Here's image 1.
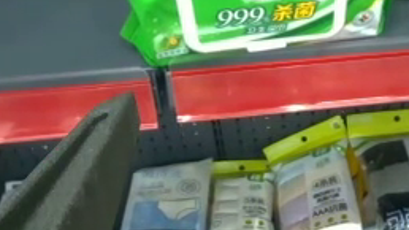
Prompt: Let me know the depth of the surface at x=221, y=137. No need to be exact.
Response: 84cm

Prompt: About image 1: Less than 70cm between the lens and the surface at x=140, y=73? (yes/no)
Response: yes

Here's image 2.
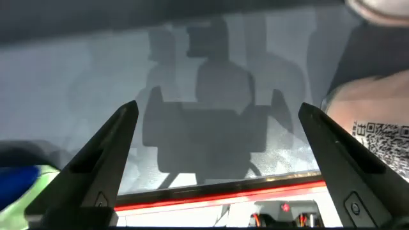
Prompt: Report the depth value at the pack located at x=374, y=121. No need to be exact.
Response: 11cm

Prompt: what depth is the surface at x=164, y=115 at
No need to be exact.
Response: 17cm

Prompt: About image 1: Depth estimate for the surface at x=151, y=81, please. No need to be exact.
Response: 40cm

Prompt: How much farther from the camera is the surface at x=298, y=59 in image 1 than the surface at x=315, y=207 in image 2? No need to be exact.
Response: 20cm

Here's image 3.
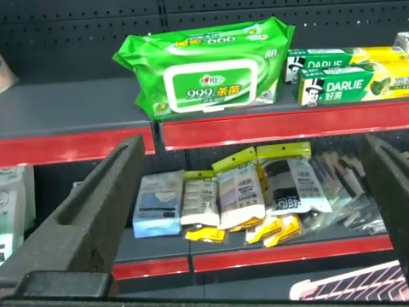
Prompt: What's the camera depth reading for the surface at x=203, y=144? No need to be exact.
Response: 39cm

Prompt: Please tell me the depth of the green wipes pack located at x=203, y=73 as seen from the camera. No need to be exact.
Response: 33cm

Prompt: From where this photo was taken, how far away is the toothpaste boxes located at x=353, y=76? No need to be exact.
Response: 36cm

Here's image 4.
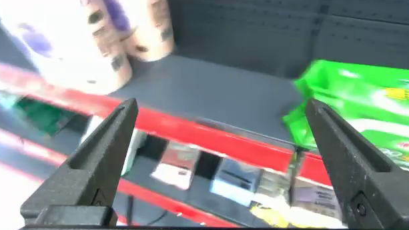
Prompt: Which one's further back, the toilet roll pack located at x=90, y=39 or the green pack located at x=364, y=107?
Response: the toilet roll pack

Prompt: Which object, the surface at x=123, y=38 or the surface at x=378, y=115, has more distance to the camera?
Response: the surface at x=123, y=38

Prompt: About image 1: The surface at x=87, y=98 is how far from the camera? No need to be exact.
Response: 40cm

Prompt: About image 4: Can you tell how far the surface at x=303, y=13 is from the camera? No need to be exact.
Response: 44cm

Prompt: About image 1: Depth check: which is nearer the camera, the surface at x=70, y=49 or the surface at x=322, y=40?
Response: the surface at x=322, y=40

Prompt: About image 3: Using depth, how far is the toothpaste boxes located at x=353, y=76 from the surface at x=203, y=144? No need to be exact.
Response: 22cm

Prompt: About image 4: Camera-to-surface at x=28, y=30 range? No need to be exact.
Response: 28cm

